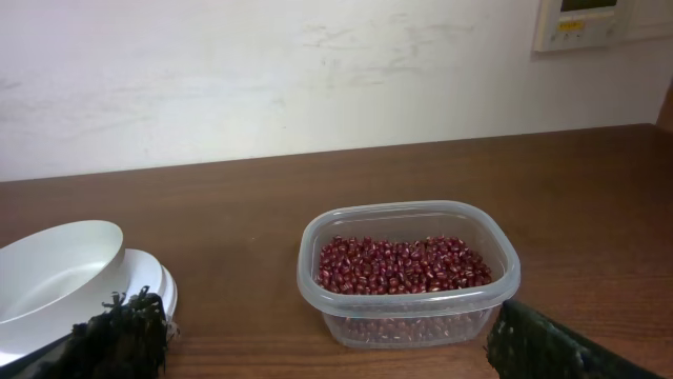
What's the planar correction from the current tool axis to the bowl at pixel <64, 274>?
Left: 25.6 centimetres, then down: 13.6 centimetres.
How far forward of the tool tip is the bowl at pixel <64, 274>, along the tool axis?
18.5 centimetres.
